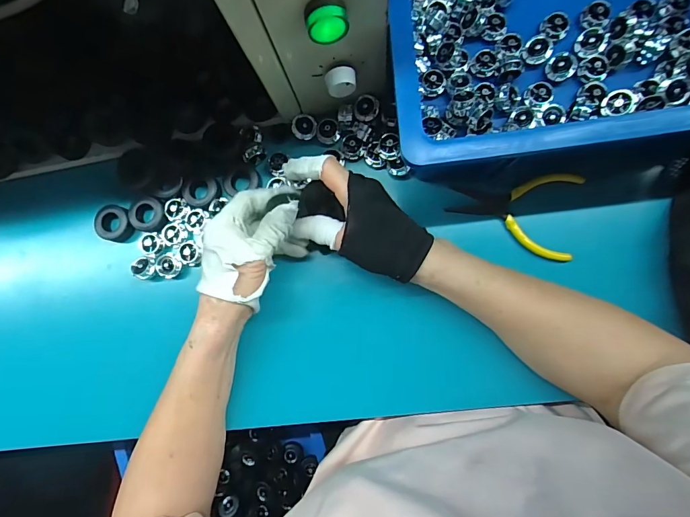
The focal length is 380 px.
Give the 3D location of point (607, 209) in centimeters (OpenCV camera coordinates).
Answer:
(25.8, -4.8, 38.4)

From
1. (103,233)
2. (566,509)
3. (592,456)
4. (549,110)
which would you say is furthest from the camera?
(103,233)

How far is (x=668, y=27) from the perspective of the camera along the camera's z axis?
355 mm

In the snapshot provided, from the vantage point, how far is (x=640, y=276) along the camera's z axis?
35.0cm

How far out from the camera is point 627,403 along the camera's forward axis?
10.91 inches

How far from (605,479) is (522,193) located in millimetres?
243

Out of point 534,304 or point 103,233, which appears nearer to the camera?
point 534,304

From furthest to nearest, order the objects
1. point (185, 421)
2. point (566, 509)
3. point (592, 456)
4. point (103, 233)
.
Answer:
point (103, 233), point (185, 421), point (592, 456), point (566, 509)

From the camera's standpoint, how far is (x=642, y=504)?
19.4cm

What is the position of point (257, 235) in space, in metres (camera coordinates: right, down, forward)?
(-0.077, -0.020, 0.334)

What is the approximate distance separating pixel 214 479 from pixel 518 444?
280mm

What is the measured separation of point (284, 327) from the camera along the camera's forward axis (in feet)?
1.360

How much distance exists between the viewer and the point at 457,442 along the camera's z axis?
31.2cm

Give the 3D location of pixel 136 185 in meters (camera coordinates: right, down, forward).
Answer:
(-0.211, -0.073, 0.387)

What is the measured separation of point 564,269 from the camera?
368mm

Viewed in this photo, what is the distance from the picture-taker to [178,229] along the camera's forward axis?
0.395 metres

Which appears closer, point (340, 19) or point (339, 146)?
point (340, 19)

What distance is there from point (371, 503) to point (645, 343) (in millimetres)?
236

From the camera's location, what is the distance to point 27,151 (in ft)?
1.320

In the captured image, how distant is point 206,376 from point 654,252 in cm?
41.4

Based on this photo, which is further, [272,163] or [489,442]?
[272,163]

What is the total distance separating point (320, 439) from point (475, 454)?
30.9cm

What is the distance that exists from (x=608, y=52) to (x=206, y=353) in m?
0.446
